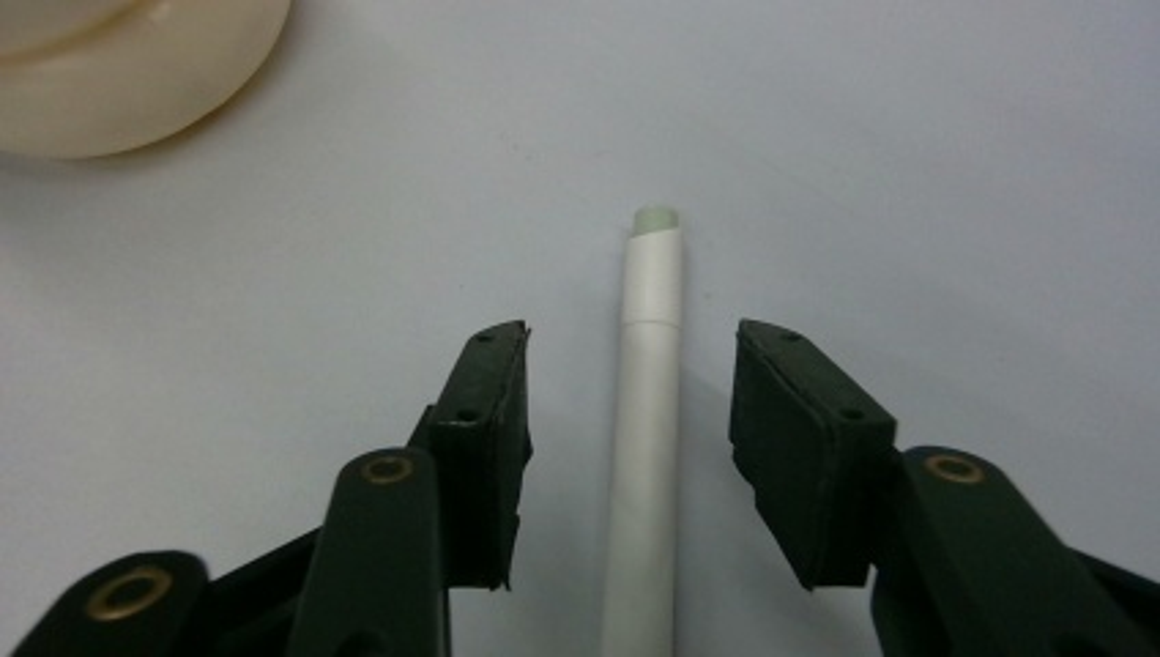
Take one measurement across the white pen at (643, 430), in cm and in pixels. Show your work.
Real size ≈ 1.3 cm
Edge pixels: (616, 430), (679, 432)
Size in the image = √((679 - 616)² + (432 - 430)²) = 63 px
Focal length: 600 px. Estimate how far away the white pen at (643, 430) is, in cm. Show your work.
Depth = focal length × real size / size in the image = 600 × 1.3 / 63 = 12.4 cm
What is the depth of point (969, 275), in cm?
13.5
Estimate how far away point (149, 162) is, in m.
0.16
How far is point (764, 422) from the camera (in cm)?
8.6
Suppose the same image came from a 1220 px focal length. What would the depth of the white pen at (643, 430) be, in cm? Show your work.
Depth = focal length × real size / size in the image = 1220 × 1.3 / 63 = 25.2 cm
